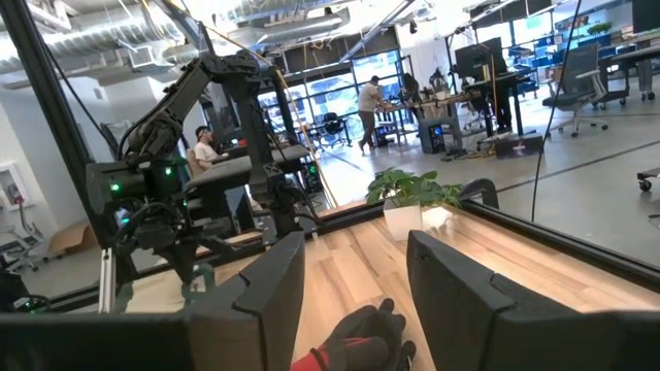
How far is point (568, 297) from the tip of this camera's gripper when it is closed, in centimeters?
39.1

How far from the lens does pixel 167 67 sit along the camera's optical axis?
16.945ft

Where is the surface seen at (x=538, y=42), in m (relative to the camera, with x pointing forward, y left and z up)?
(4.632, -2.969, 2.025)

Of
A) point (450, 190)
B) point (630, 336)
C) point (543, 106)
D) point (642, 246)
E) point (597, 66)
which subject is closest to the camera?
point (630, 336)

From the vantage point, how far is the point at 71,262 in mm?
4371

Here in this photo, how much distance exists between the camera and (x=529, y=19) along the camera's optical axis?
4678 mm

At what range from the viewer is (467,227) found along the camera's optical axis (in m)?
0.620

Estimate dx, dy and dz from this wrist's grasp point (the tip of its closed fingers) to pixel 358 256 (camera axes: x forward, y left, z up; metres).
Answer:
(0.504, -0.047, -0.108)

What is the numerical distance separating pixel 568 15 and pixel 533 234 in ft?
18.042

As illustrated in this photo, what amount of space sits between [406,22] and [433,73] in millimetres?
955

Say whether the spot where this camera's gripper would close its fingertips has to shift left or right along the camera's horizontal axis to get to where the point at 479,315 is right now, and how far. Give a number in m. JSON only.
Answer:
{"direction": "right", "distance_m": 0.020}

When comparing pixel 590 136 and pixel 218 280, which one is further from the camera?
pixel 590 136

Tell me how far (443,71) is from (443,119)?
98.9 cm

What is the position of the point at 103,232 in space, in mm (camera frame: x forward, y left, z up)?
(684, 461, -94)

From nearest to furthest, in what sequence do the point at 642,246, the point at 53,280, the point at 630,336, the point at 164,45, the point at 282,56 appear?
the point at 630,336 < the point at 642,246 < the point at 53,280 < the point at 164,45 < the point at 282,56

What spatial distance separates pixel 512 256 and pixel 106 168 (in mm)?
613

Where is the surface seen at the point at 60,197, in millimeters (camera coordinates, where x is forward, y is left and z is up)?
(5017, 4050, -156)

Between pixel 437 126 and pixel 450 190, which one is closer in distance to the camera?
pixel 450 190

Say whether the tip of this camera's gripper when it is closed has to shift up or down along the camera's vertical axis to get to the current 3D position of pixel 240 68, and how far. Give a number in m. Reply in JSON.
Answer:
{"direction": "up", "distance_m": 0.255}

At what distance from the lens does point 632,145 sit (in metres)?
3.329

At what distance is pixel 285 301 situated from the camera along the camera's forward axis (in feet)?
0.238

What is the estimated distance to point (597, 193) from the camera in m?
2.524

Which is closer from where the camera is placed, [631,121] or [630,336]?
[630,336]

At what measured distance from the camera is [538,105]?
180.10 inches

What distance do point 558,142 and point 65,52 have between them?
6458 millimetres

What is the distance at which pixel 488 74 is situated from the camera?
4113 mm

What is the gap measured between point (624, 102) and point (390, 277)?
6679 millimetres
